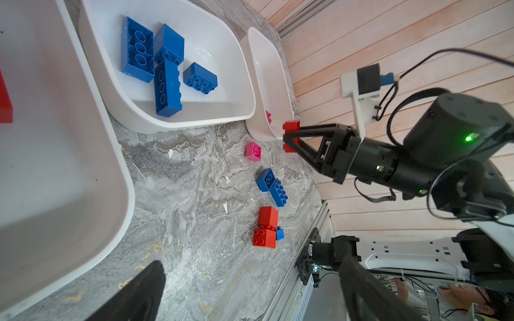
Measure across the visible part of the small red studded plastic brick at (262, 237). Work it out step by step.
Real size ≈ 4.7 cm
Endpoints: (254, 236), (275, 239)
Apparent size = √((275 - 254)² + (239 - 236)²) = 21 px
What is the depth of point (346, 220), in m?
0.825
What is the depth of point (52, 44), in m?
0.155
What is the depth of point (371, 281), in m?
0.073
